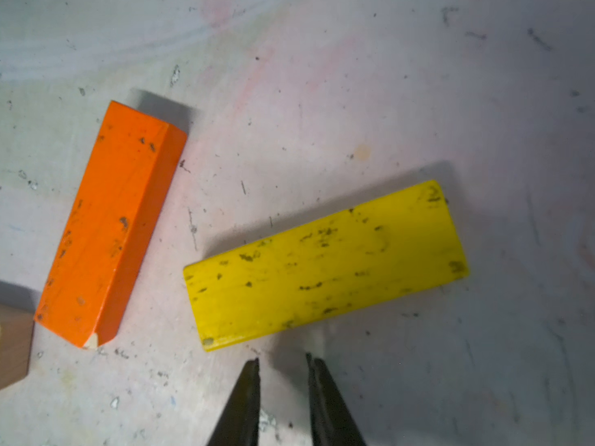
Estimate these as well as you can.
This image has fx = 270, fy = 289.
(1) If I'm looking through this camera, how far away is the loose yellow block?
Solution: ~9.0 cm
(2) The loose yellow block — how long is it?
Solution: ~9.0 cm
